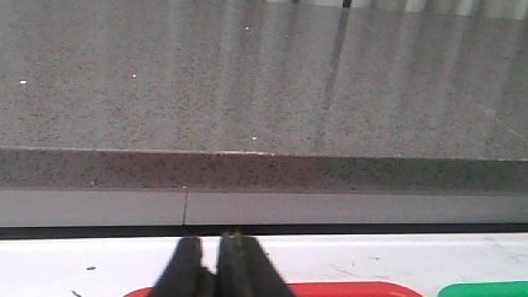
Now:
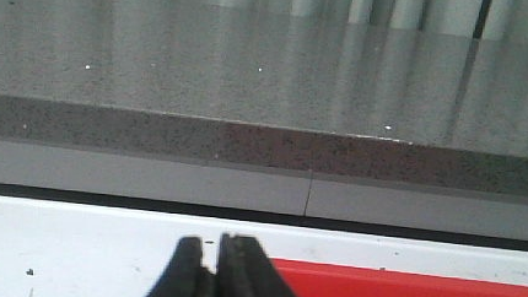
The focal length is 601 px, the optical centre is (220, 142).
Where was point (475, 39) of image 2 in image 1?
[345, 10]
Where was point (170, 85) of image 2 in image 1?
[40, 108]
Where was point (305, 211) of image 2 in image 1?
[184, 221]
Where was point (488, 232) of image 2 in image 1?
[348, 221]
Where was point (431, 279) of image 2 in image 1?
[292, 287]
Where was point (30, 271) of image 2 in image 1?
out of view
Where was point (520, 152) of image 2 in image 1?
[369, 152]
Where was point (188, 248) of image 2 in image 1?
on the gripper
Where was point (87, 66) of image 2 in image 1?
out of view
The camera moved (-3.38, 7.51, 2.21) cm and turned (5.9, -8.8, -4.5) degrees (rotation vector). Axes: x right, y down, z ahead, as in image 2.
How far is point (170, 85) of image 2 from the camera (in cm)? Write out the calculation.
Same point in image 1: (40, 108)
Lens distortion: small
Corrected for the turn = (40, 108) rotated by (-5.9, 8.8, 4.5) degrees = (138, 160)
Shift in y = 160 - 85 = 75 px
Pixels from centre = 160 - 142 = 18 px
Depth = (focal length · move down - pixels from centre · move ahead) / shift = (601 · 7.51 - 18 · 2.21) / 75 = (4513.51 - 39.78) / 75 = 4473.73 / 75 = 59.6 cm
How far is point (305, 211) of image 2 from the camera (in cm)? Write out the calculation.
Same point in image 1: (184, 221)
Lens distortion: small
Corrected for the turn = (184, 221) rotated by (-5.9, 8.8, 4.5) degrees = (268, 286)
Shift in y = 286 - 211 = 75 px
Pixels from centre = 286 - 142 = 144 px
Depth = (focal length · move down - pixels from centre · move ahead) / shift = (601 · 7.51 - 144 · 2.21) / 75 = (4513.51 - 318.24) / 75 = 4195.27 / 75 = 55.9 cm
